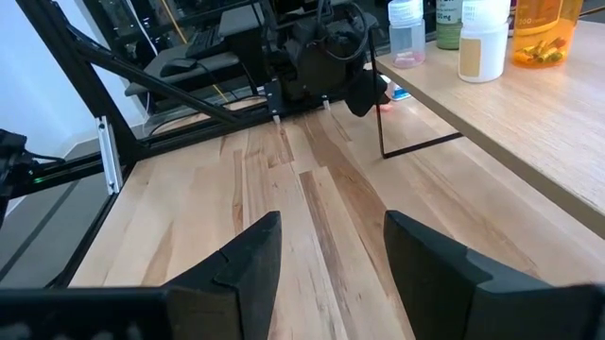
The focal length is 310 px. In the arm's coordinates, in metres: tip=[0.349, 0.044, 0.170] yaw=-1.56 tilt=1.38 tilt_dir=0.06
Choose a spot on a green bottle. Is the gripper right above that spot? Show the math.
Green bottle: pixel (452, 34)
Where the gripper would land: below the image
Gap right in the image ≈ 0.136 m
Gap up in the image ≈ 0.251 m
Image right, in the arm's axes = (cos(yaw), sin(yaw)) = (cos(-1.56), sin(-1.56)) = (0.011, -1.000)
Image up, in the arm's axes = (-sin(yaw), cos(yaw)) = (1.000, 0.011)
Move = gap right × image right + gap up × image up = 0.136 × (0.011, -1.000) + 0.251 × (1.000, 0.011) = (0.252, -0.133) m
Target = tip + move = (0.349, 0.044) + (0.252, -0.133) = (0.601, -0.089) m
Distance to move = √(0.252² + (-0.133)²) = 0.285 m
Lined up (within 0.02 m)? 0.285 ≥ 0.02, so no
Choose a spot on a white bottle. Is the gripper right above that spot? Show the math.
White bottle: pixel (484, 33)
Where the gripper would land: below the image
Gap right in the image ≈ 0.129 m
Gap up in the image ≈ 0.169 m
Image right, in the arm's axes = (cos(yaw), sin(yaw)) = (cos(-1.56), sin(-1.56)) = (0.011, -1.000)
Image up, in the arm's axes = (-sin(yaw), cos(yaw)) = (1.000, 0.011)
Move = gap right × image right + gap up × image up = 0.129 × (0.011, -1.000) + 0.169 × (1.000, 0.011) = (0.170, -0.127) m
Target = tip + move = (0.349, 0.044) + (0.170, -0.127) = (0.519, -0.083) m
Distance to move = √(0.170² + (-0.127)²) = 0.212 m
Lined up (within 0.02 m)? 0.212 ≥ 0.02, so no
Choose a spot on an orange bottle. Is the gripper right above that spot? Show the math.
Orange bottle: pixel (546, 17)
Where the gripper would land: below the image
Gap right in the image ≈ 0.179 m
Gap up in the image ≈ 0.179 m
Image right, in the arm's axes = (cos(yaw), sin(yaw)) = (cos(-1.56), sin(-1.56)) = (0.011, -1.000)
Image up, in the arm's axes = (-sin(yaw), cos(yaw)) = (1.000, 0.011)
Move = gap right × image right + gap up × image up = 0.179 × (0.011, -1.000) + 0.179 × (1.000, 0.011) = (0.181, -0.177) m
Target = tip + move = (0.349, 0.044) + (0.181, -0.177) = (0.530, -0.133) m
Distance to move = √(0.181² + (-0.177)²) = 0.253 m
Lined up (within 0.02 m)? 0.253 ≥ 0.02, so no
